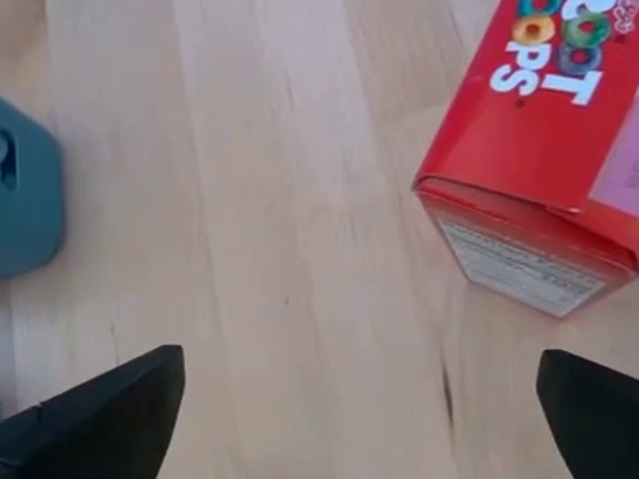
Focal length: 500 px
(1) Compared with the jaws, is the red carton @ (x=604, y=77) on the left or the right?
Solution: Right.
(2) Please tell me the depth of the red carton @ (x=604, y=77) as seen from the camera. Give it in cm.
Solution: 8.4 cm.
